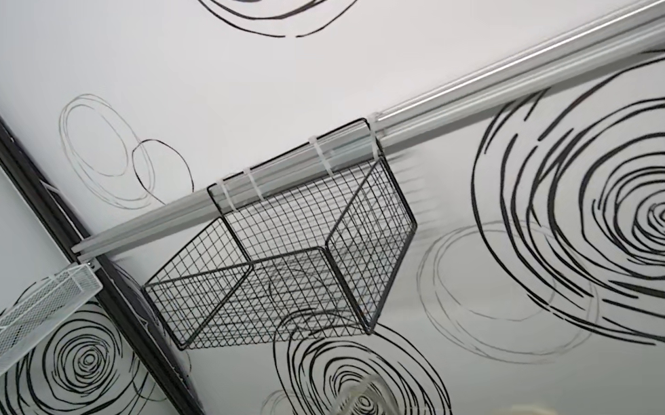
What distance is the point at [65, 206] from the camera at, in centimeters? 87.1 cm
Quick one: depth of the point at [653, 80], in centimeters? 37.4 cm
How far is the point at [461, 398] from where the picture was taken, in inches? 25.7 in
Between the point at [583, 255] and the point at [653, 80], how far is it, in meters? 0.177 m
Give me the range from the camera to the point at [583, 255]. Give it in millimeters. 478 mm
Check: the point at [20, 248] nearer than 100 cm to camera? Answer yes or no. Yes
